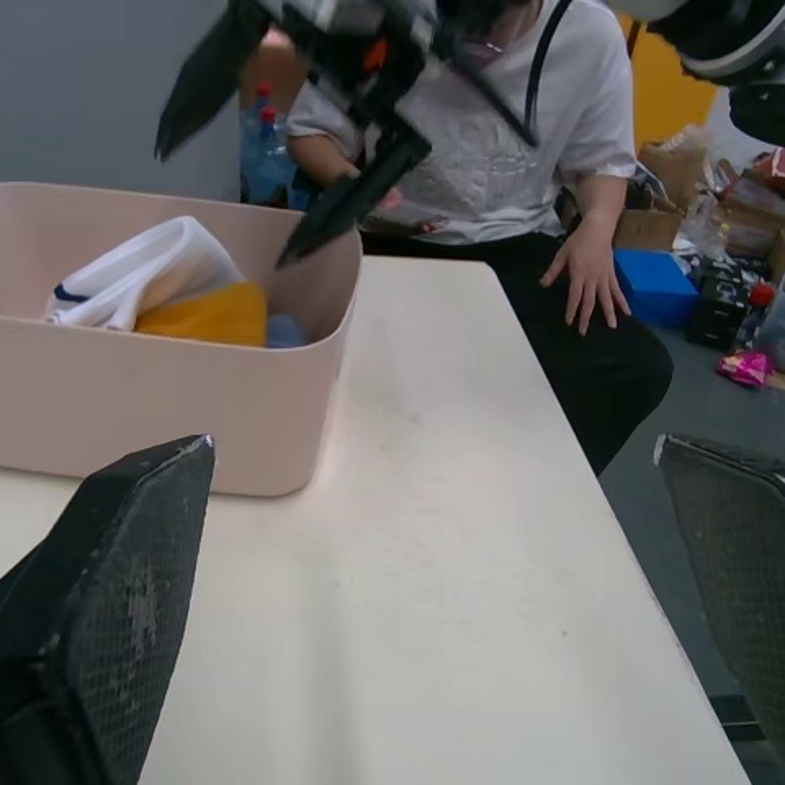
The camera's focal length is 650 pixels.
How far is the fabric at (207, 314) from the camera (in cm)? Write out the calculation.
Actual size ≈ 6.8 cm
Edges: (144, 314), (265, 314)
Size in pixels = 265 − 144 = 121 px
Depth = focal length × actual size ÷ size in pixels = 650 × 6.8 ÷ 121 = 36.5 cm
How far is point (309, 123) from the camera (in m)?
0.873
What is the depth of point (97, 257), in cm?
41.6
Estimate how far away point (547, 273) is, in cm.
93.4
